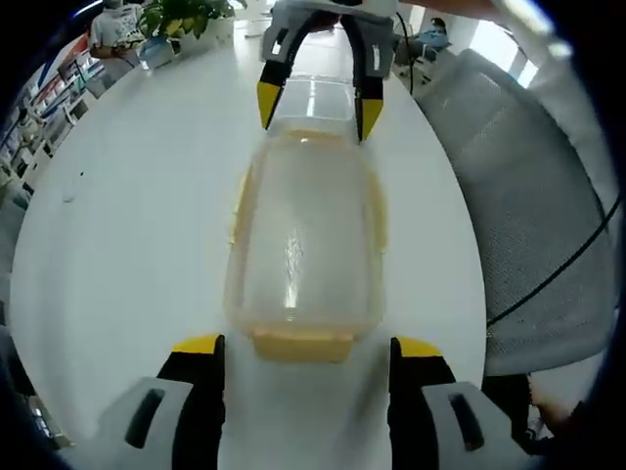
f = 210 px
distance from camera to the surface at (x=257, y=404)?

0.109 metres

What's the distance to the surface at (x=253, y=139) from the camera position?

0.198 metres

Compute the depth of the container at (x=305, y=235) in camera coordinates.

0.159 metres

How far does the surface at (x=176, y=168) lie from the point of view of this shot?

0.180 metres

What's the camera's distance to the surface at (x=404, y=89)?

0.292 metres

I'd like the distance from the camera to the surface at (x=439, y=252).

0.164 metres

